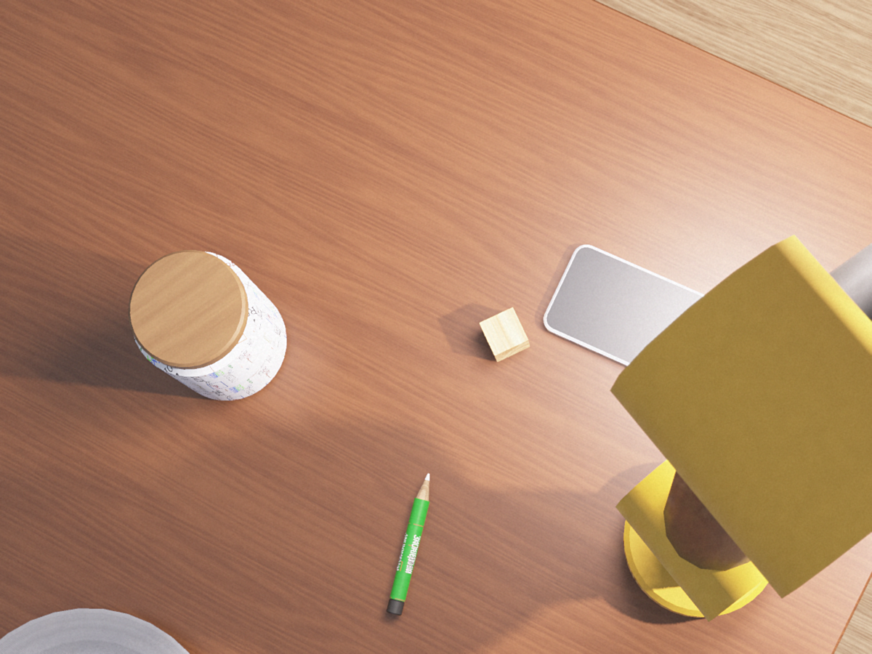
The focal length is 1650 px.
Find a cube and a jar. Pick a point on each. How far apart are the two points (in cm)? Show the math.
Cube: at (504, 334), depth ≈ 122.3 cm
Jar: at (206, 325), depth ≈ 113.6 cm
Difference across the image ≈ 20.8 cm
Depth difference = 122.3 - 113.6 = 8.7 cm
Total distance = sqrt(difference across the image^2 + depth difference^2) = sqrt(20.8^2 + 8.7^2) = 22.5 cm
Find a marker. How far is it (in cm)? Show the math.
Pixel: (409, 550)
Opposite edges: (393, 613), (428, 473)
Apparent size = sqrt((428 - 393)^2 + (613 - 473)^2) = 144 px
True size ≈ 10.5 cm
Depth = focal length * true size / apparent size = 1650 * 10.5 / 144 = 120.3 cm
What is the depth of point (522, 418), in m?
1.237
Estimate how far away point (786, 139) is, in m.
1.258
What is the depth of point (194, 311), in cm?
113.8
